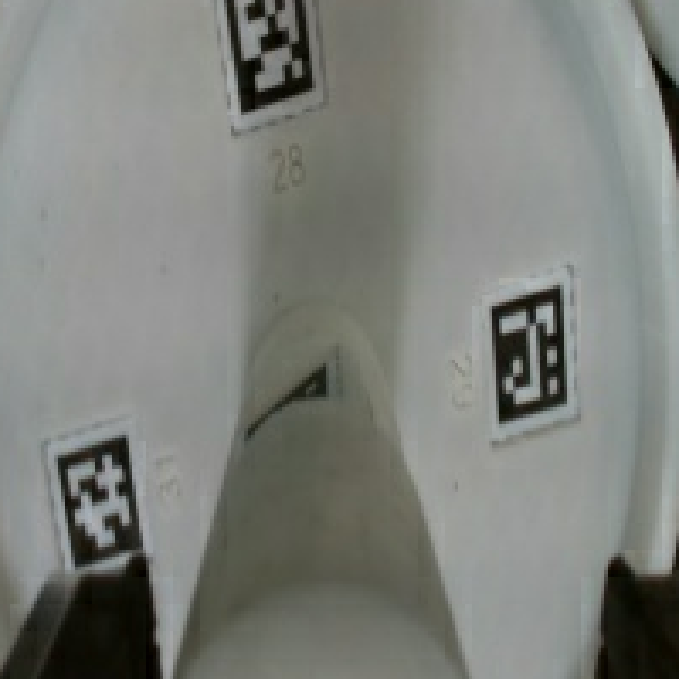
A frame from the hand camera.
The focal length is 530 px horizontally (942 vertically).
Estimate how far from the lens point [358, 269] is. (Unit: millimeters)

152 millimetres

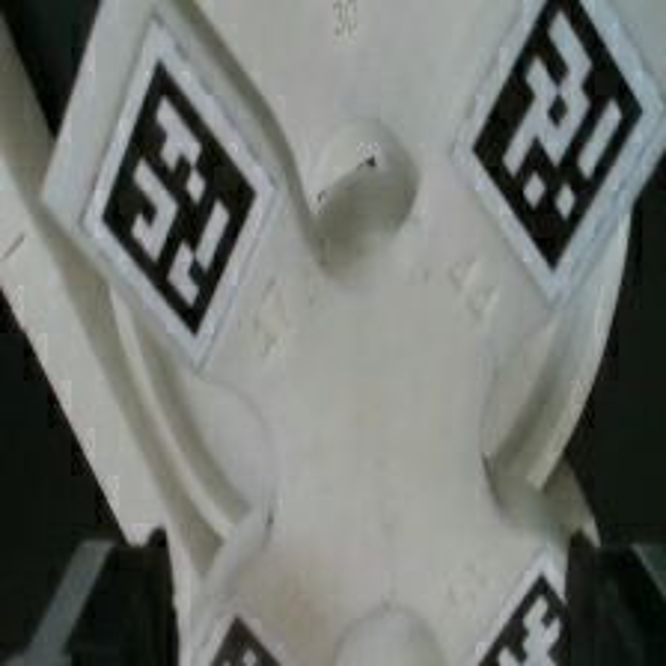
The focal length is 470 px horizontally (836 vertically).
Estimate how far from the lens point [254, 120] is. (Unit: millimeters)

79 millimetres

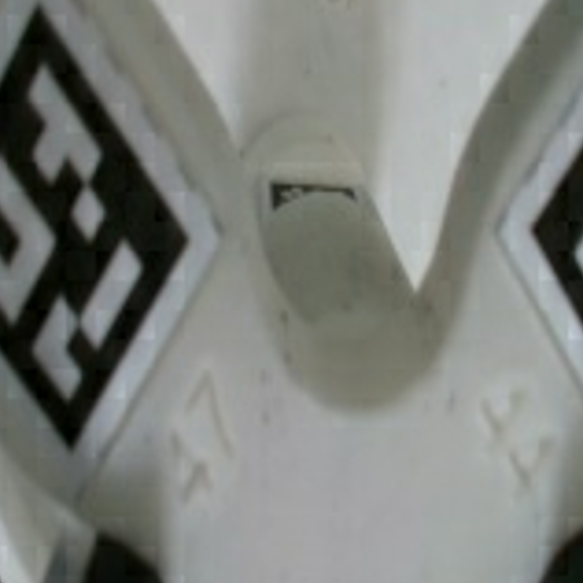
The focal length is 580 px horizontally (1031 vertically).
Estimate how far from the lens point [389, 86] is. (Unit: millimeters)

137 millimetres

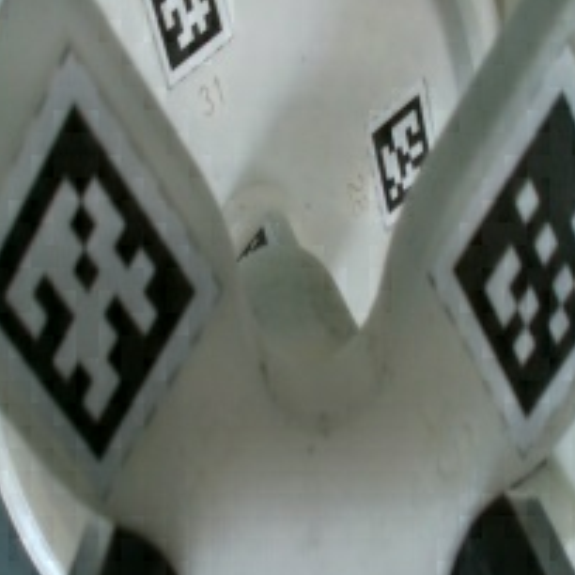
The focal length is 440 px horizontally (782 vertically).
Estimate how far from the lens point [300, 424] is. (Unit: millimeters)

66 millimetres

